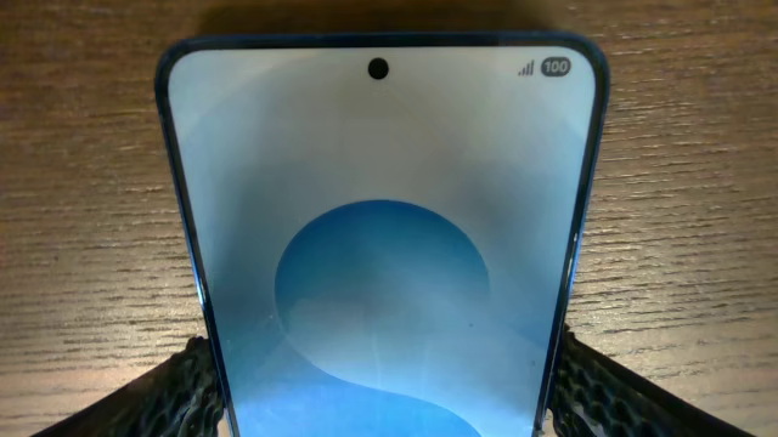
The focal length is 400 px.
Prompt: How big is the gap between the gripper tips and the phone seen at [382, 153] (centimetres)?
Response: 5.3

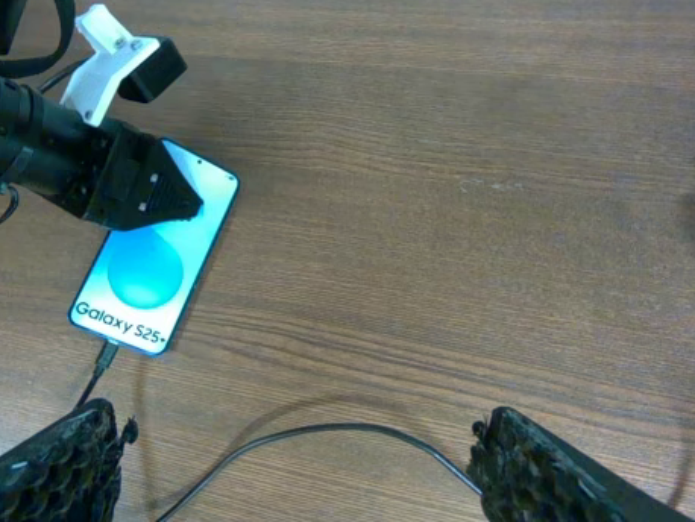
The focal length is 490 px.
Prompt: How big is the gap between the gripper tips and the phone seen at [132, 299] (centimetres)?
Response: 30.3

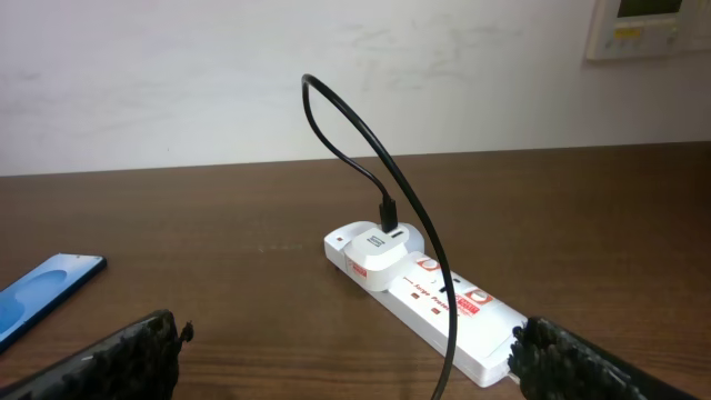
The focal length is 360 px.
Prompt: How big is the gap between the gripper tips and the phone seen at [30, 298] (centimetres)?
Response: 41.8

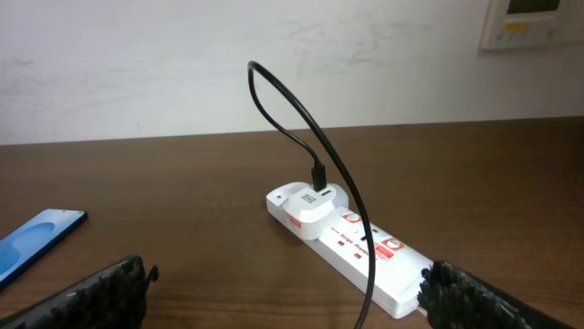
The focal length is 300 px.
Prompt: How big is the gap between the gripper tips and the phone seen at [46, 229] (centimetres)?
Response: 42.7

